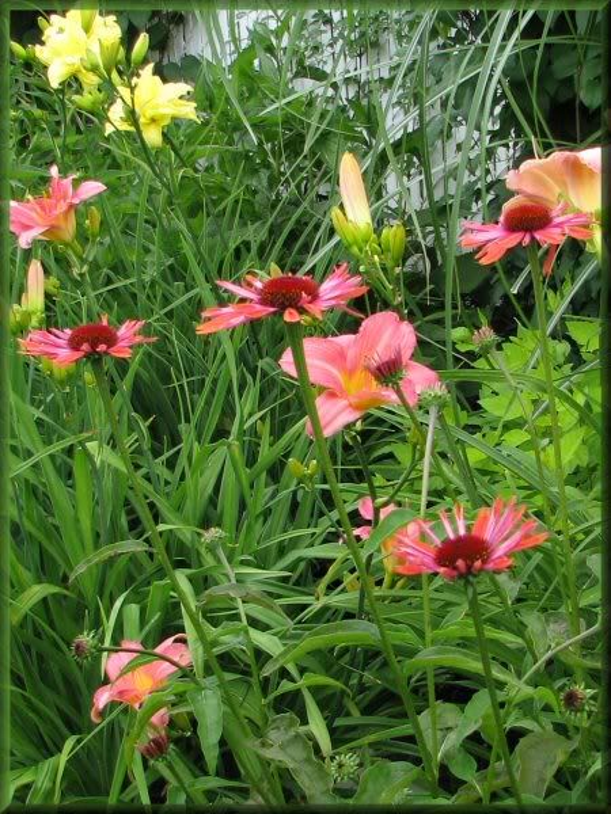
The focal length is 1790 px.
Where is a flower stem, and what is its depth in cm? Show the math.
Position in the image: (352, 543)
Opposite edges: (287, 323), (433, 787)
Apparent size = sqrt((433 - 287)^2 + (787 - 323)^2) = 486 px
Physical size: about 27.0 cm
Distance = focal length * physical size / apparent size = 1790 * 27.0 / 486 = 99.4 cm
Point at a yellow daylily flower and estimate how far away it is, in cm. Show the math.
Position in the image: (151, 106)
Opposite edges: (109, 118), (192, 90)
Apparent size = sqrt((192 - 109)^2 + (118 - 90)^2) = 88 px
Physical size: about 8.4 cm
Distance = focal length * physical size / apparent size = 1790 * 8.4 / 88 = 170.9 cm
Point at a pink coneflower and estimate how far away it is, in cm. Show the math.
Position in the image: (284, 299)
Opposite edges: (201, 315), (365, 285)
Apparent size = sqrt((365 - 201)^2 + (315 - 285)^2) = 167 px
Physical size: about 9.5 cm
Distance = focal length * physical size / apparent size = 1790 * 9.5 / 167 = 101.8 cm
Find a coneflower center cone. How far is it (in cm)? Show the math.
Position in the image: (288, 291)
Opposite edges: (260, 296), (317, 285)
Apparent size = sqrt((317 - 260)^2 + (296 - 285)^2) = 58 px
Physical size: about 3.3 cm
Distance = focal length * physical size / apparent size = 1790 * 3.3 / 58 = 101.8 cm
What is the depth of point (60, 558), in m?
1.478
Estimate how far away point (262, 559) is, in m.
1.533
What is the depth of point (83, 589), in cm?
143.3
